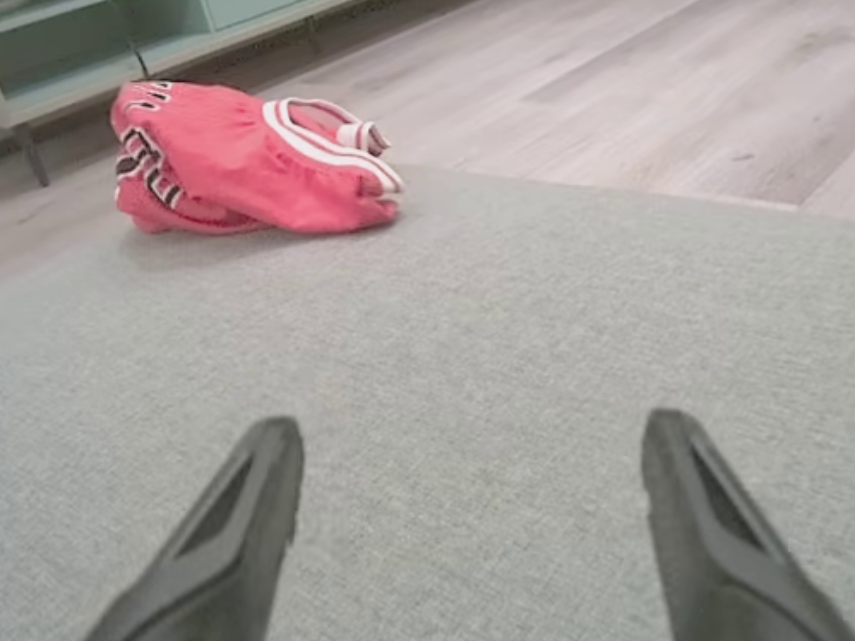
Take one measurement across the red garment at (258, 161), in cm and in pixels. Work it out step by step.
Actual span ≈ 15.5 cm
Edge pixels: (122, 154), (389, 168)
Span in pixels = √((389 - 122)² + (168 - 154)²) = 267 px
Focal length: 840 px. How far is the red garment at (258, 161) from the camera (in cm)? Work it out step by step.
Depth = focal length × actual span / span in pixels = 840 × 15.5 / 267 = 48.8 cm
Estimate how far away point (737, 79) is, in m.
1.726
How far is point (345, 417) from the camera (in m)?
0.299
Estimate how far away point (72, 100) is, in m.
1.848
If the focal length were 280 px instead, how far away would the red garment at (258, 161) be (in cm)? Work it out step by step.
Depth = focal length × actual span / span in pixels = 280 × 15.5 / 267 = 16.3 cm
